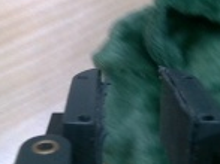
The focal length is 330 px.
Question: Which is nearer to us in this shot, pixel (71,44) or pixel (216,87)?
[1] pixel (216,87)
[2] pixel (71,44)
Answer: [1] pixel (216,87)

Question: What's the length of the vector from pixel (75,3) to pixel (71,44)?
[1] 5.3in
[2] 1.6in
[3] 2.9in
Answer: [2] 1.6in

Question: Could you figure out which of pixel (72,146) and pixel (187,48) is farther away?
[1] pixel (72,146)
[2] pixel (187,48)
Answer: [2] pixel (187,48)

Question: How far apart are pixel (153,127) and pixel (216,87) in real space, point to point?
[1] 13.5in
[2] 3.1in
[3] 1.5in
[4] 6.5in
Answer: [3] 1.5in

